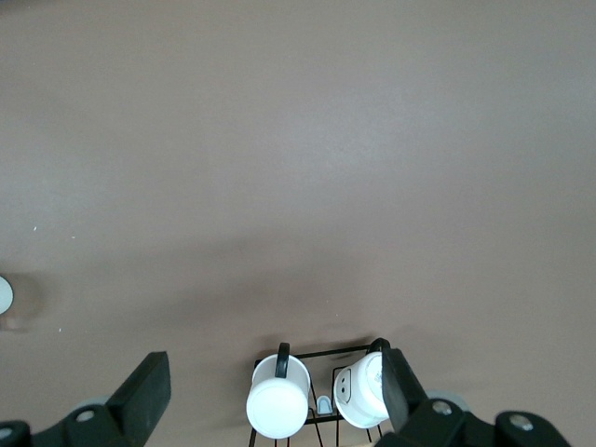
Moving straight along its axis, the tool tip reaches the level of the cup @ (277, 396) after 30.9 centimetres.
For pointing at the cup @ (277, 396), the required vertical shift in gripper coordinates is down.
